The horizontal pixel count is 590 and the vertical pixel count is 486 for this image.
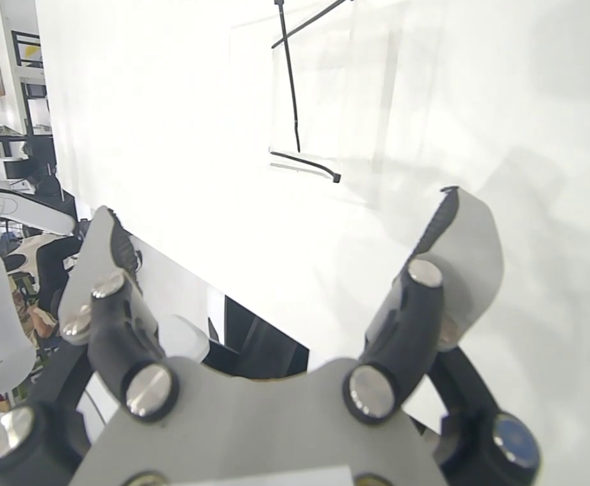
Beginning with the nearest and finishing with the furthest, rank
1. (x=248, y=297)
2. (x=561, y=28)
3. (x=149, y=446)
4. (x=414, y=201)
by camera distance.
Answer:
(x=149, y=446)
(x=561, y=28)
(x=414, y=201)
(x=248, y=297)

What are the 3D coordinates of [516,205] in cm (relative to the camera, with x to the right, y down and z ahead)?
(11.0, -2.1, 15.2)

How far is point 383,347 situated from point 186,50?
1.041ft

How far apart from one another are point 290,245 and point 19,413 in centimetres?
19.4

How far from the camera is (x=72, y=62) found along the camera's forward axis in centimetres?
44.6

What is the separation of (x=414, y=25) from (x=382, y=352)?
0.170 meters

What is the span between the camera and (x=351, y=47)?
0.556ft

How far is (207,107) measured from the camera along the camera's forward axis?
0.262 m

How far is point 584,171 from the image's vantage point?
0.134m

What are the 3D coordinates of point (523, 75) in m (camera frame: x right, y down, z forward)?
(0.107, -0.079, 0.133)

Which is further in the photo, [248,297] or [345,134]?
[248,297]

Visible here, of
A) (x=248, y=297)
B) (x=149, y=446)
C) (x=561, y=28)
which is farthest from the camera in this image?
(x=248, y=297)

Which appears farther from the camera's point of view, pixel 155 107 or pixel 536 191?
pixel 155 107

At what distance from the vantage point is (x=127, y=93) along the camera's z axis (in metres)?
0.352

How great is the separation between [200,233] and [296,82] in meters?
0.196

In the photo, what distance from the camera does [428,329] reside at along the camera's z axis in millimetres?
73

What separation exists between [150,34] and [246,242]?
268 mm

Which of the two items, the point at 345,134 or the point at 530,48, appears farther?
the point at 345,134

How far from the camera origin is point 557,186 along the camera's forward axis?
141mm

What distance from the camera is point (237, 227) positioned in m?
0.283

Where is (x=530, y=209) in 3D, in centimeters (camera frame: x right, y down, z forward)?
(11.4, -1.8, 15.0)

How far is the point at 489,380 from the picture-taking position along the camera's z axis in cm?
18.8

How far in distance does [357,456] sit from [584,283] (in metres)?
0.146
